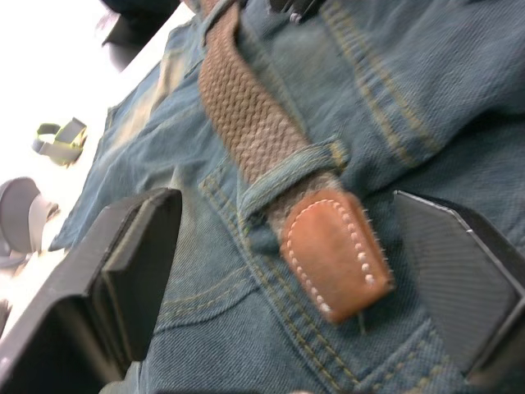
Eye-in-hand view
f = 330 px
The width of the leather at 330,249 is 2.8 cm.
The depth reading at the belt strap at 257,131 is 13.7 cm.
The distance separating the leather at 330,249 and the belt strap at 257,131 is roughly 6.3 cm.
